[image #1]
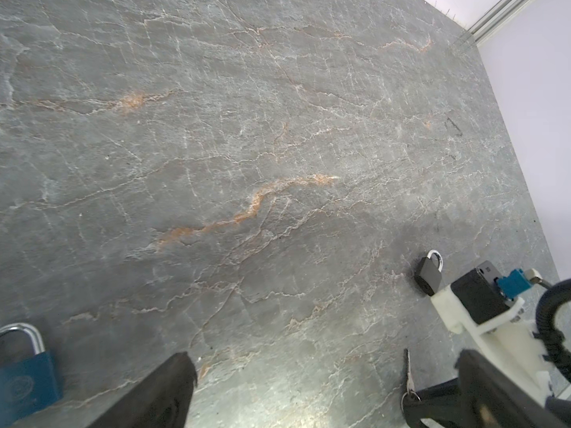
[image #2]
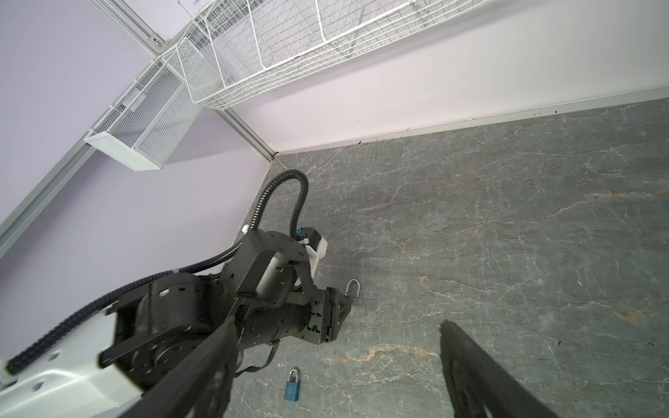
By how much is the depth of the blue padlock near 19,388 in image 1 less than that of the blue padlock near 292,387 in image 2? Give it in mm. 262
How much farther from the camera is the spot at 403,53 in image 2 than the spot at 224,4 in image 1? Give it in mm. 169
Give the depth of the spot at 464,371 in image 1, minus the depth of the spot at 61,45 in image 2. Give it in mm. -400
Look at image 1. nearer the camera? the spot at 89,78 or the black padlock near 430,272 spot at 89,78
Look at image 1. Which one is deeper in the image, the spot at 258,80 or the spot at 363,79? spot at 363,79
